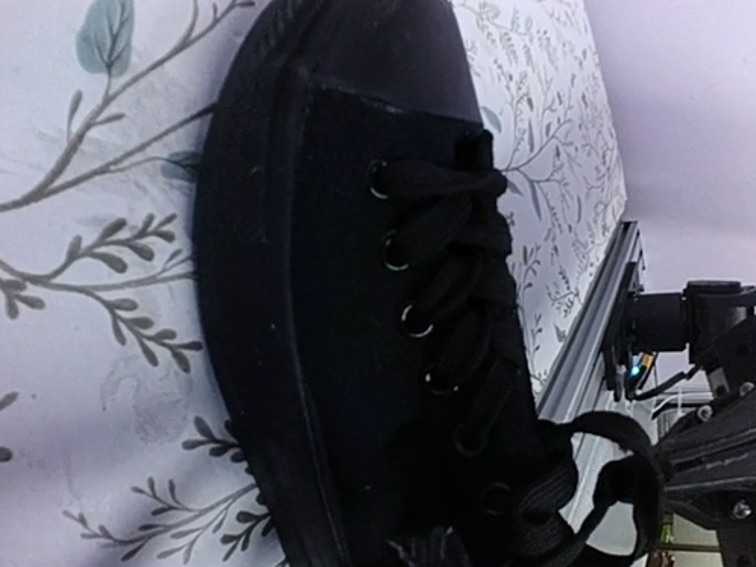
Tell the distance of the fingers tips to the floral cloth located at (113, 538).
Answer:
About 66mm
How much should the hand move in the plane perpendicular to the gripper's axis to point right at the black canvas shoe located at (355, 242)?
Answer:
Left: 16mm, up: 50mm
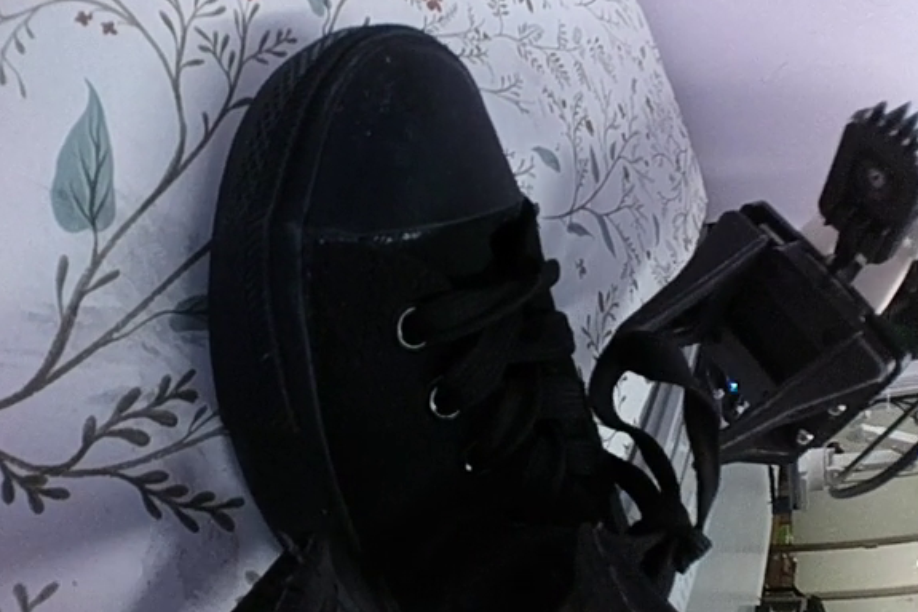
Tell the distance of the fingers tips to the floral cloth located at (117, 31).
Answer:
About 131mm
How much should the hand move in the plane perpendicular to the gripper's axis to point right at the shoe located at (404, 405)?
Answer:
Left: 10mm, up: 21mm
